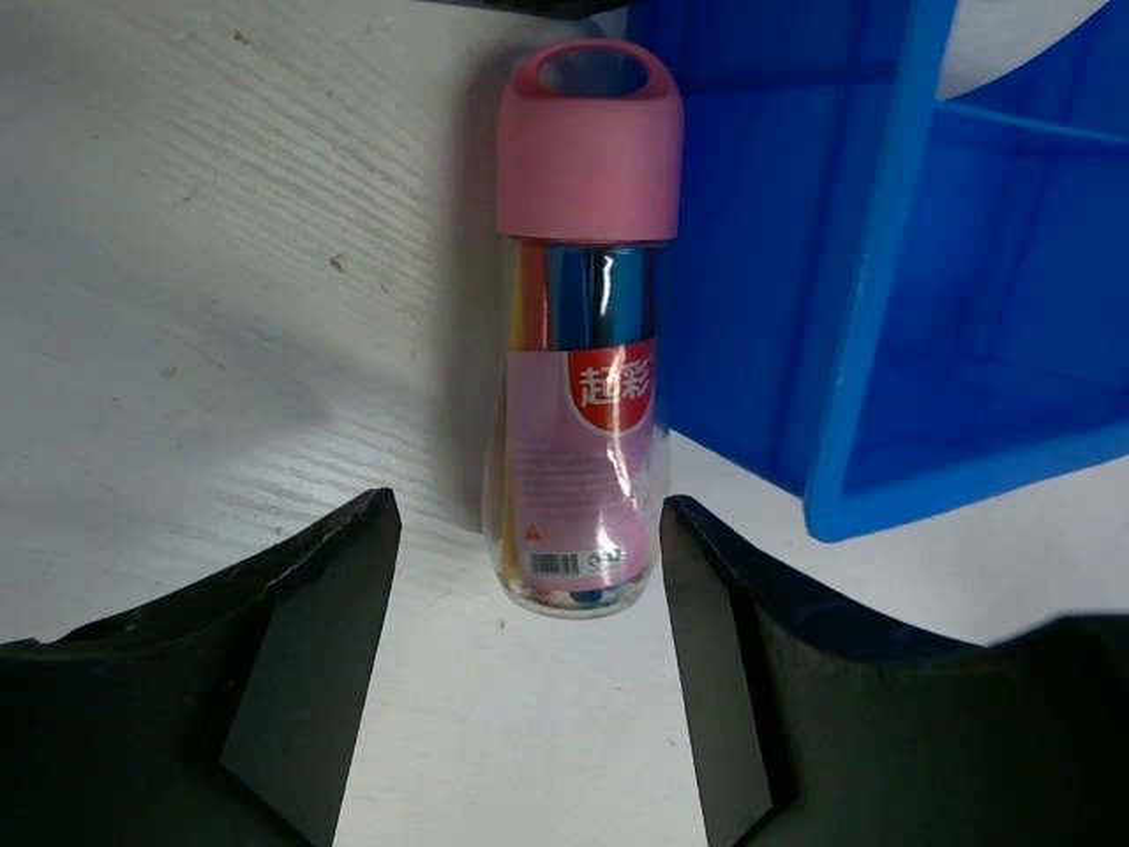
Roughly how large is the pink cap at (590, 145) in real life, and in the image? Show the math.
Physical span ~ 4.4 cm
Edges: (590, 39), (590, 242)
Span in the image = 242 - 39 = 203 px
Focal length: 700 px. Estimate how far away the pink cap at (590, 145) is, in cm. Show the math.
Distance from the camera = focal length * physical span / span in the image = 700 * 4.4 / 203 = 15.2 cm
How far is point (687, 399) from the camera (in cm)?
17.4
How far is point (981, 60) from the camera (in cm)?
19.8
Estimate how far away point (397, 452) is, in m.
0.184
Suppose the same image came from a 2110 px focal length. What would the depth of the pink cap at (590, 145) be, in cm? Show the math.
Distance from the camera = focal length * physical span / span in the image = 2110 * 4.4 / 203 = 45.7 cm
